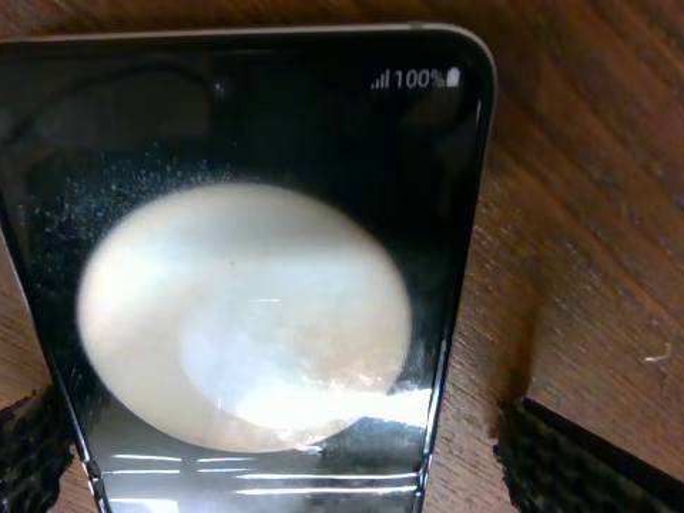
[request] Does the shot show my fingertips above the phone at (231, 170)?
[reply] no
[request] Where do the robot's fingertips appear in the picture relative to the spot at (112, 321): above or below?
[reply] below
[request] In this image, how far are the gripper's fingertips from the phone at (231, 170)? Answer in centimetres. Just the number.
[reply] 5.5
